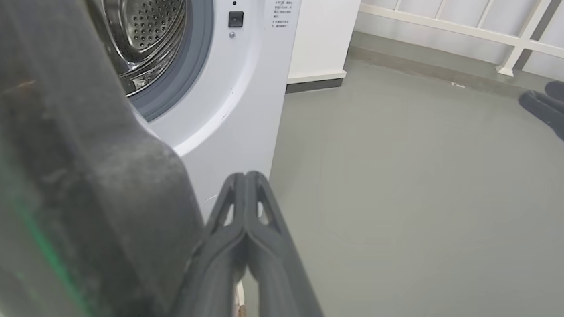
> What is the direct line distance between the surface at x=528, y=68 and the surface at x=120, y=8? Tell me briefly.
About 196.8cm apart.
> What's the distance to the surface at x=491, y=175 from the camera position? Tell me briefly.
108.7cm or so.
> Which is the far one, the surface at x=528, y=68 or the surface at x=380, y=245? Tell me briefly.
Looks like the surface at x=528, y=68.
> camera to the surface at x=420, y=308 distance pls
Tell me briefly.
Roughly 68.6cm from the viewpoint.
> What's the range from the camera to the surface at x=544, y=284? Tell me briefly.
Approximately 77.6cm.
